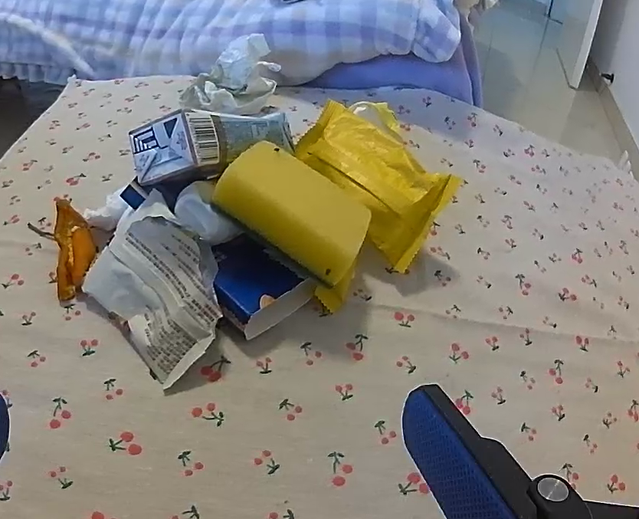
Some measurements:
<question>Measure the straight-line distance from the blue box near <260, 288> to the small carton near <198, 146>.</question>
<answer>87 mm</answer>
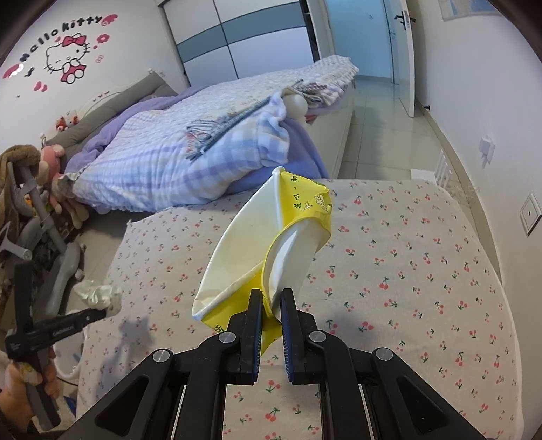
<question>Measure the straight-line distance from the point at <147, 193> to the bed near <392, 274>.</question>
<answer>636 mm</answer>
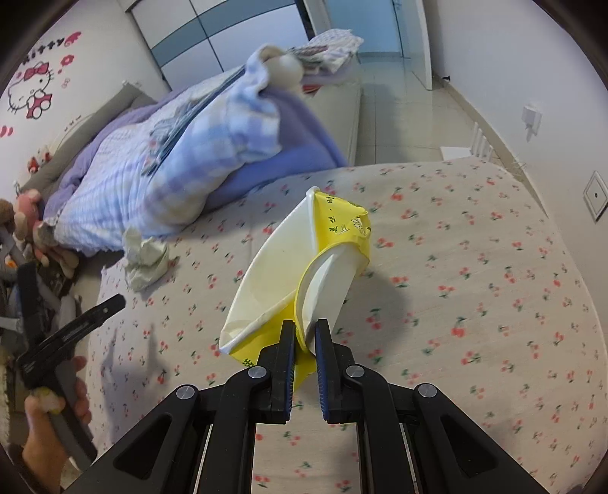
<question>Measure the straight-line distance from the point at <386, 135> to the worktop near <475, 288>.</question>
<answer>983 mm</answer>
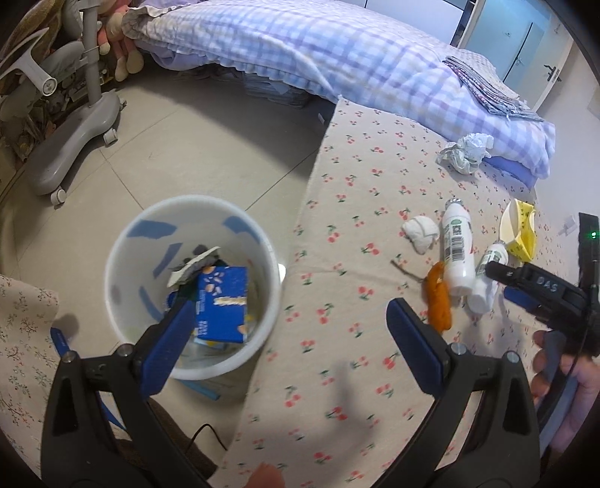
<question>Measure the straight-line distance from the blue carton near <223, 302> to the cloth near <338, 233>.</question>
<answer>148 mm</answer>
